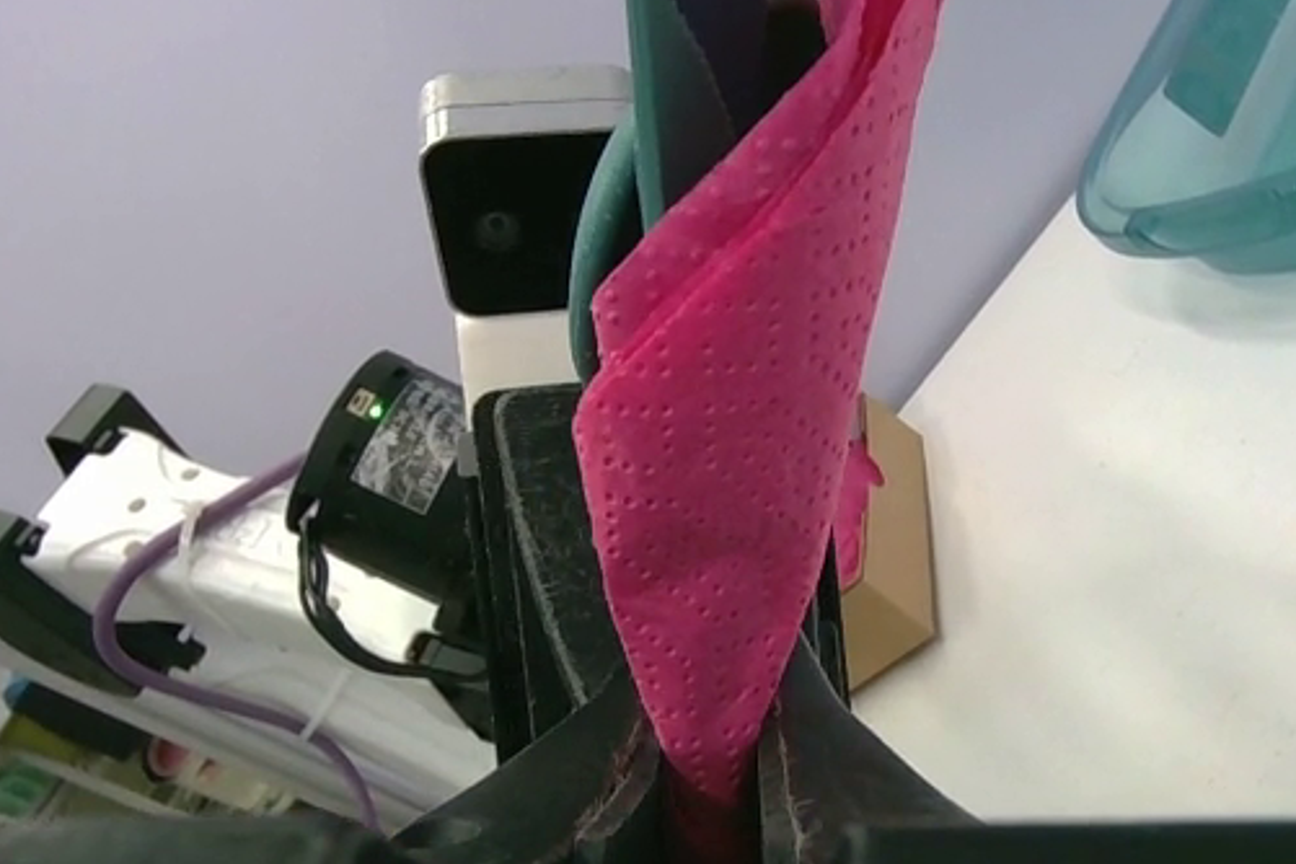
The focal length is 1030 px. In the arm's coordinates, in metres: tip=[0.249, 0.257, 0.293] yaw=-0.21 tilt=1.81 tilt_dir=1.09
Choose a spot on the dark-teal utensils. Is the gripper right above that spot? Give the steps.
Dark-teal utensils: pixel (694, 32)
Where the gripper would land: below the picture
Offset right in the picture ≈ 0.062 m
Offset up in the picture ≈ -0.029 m (measured parallel to the ground, though from here the point appears above the landing spot)
Picture right, in the arm's axes = (cos(yaw), sin(yaw)) = (cos(-0.21), sin(-0.21)) = (0.978, -0.208)
Picture up, in the arm's axes = (-sin(yaw), cos(yaw)) = (0.208, 0.978)
Move = offset right × picture right + offset up × picture up = 0.062 × (0.978, -0.208) + (-0.029) × (0.208, 0.978) = (0.055, -0.041) m
Goal = tip + move = (0.249, 0.257) + (0.055, -0.041) = (0.304, 0.216) m
Distance to move = √(0.055² + (-0.041)²) = 0.069 m
Lined up (within 0.02 m)? 0.069 ≥ 0.02, so no
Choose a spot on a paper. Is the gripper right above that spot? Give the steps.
Paper: pixel (717, 472)
Where the gripper would land: below the picture
Offset right in the picture ≈ 0.039 m
Offset up in the picture ≈ -0.043 m (measured parallel to the ground, though from here the point appears above the landing spot)
Picture right, in the arm's axes = (cos(yaw), sin(yaw)) = (cos(-0.21), sin(-0.21)) = (0.978, -0.208)
Picture up, in the arm's axes = (-sin(yaw), cos(yaw)) = (0.208, 0.978)
Move = offset right × picture right + offset up × picture up = 0.039 × (0.978, -0.208) + (-0.043) × (0.208, 0.978) = (0.029, -0.050) m
Goal = tip + move = (0.249, 0.257) + (0.029, -0.050) = (0.278, 0.207) m
Distance to move = √(0.029² + (-0.050)²) = 0.058 m
Lined up (within 0.02 m)? 0.058 ≥ 0.02, so no
